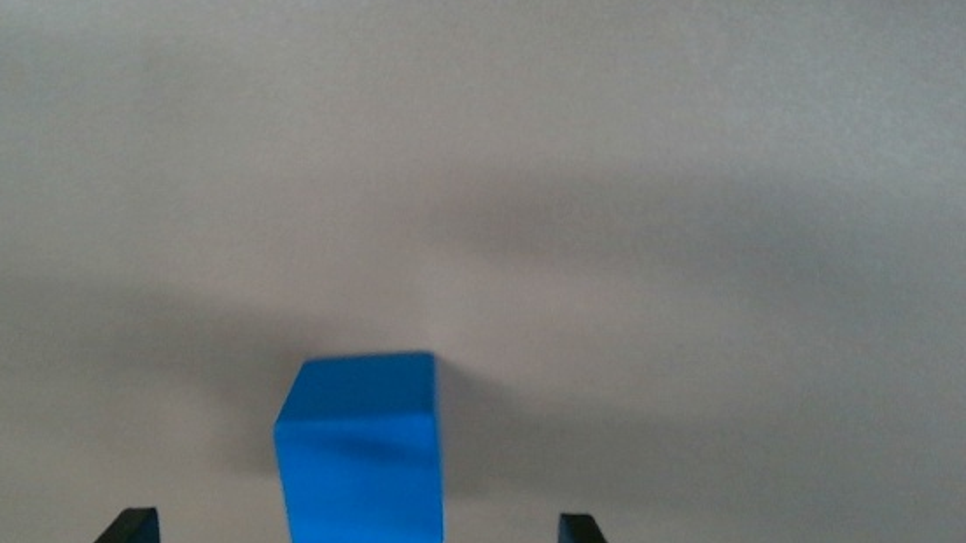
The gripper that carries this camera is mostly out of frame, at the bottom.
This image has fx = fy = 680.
Please estimate the fingertips' distance from the blue block at (357, 454). I need it in m. Reply in plain English.
roughly 0.045 m
